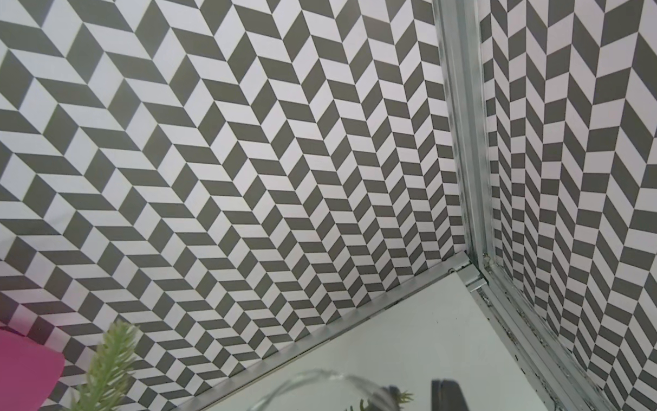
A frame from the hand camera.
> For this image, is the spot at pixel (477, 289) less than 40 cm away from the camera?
No.
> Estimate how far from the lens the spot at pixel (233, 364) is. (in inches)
22.4
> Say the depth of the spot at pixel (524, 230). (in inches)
17.1
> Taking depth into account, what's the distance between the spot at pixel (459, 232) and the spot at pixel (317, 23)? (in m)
0.372
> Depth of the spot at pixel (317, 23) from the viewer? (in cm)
32.0
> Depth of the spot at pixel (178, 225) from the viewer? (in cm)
40.8
